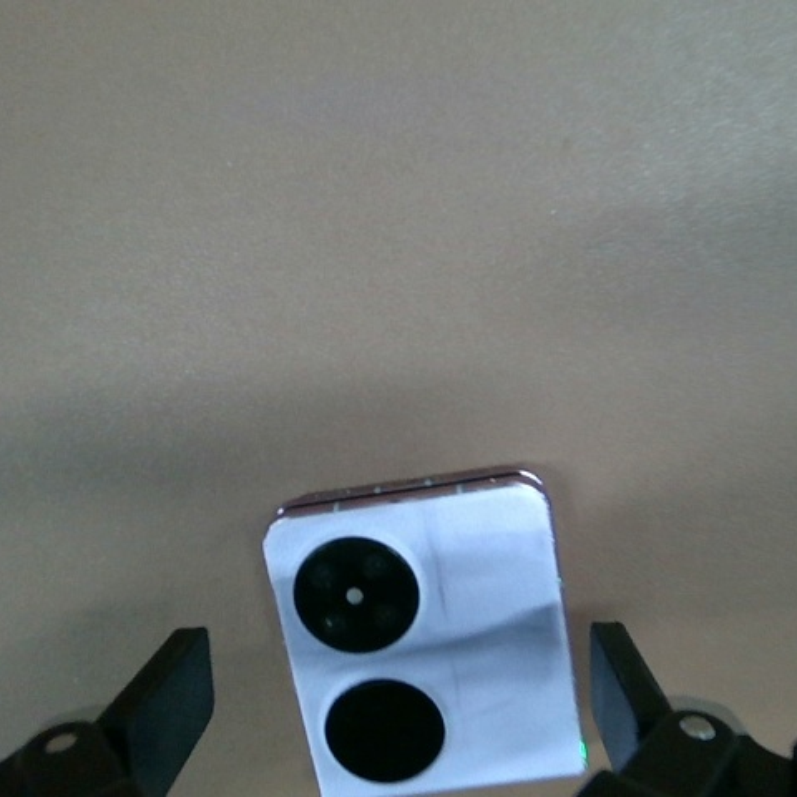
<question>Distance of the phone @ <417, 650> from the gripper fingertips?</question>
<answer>0.2 inches</answer>
